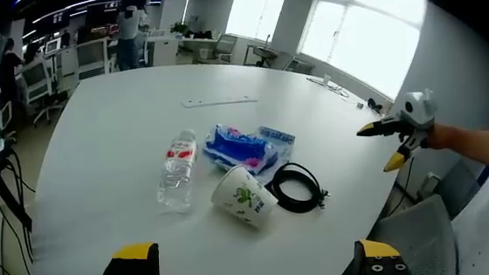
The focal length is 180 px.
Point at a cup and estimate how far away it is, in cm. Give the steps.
Position in the image: (244, 196)
Edge pixels: (220, 180), (272, 210)
Span in the image = √((272 − 220)² + (210 − 180)²) = 60 px
Real span ≈ 8.2 cm
Distance = focal length × real span ÷ span in the image = 180 × 8.2 ÷ 60 = 24.6 cm
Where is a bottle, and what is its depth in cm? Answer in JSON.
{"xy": [177, 170], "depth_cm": 25.2}
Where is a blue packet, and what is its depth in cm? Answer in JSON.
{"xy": [250, 148], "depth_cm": 36.5}
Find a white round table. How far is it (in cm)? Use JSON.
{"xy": [103, 131], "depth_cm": 34.0}
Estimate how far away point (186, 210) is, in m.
0.263
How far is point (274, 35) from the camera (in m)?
2.747
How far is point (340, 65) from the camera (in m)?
2.191
